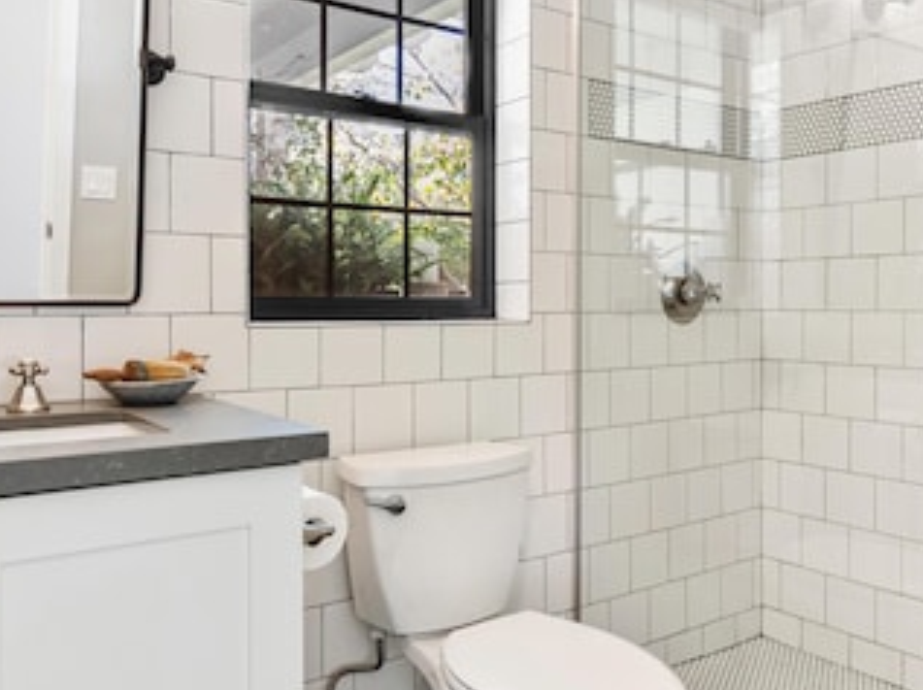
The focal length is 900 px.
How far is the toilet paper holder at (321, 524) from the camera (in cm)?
145.0
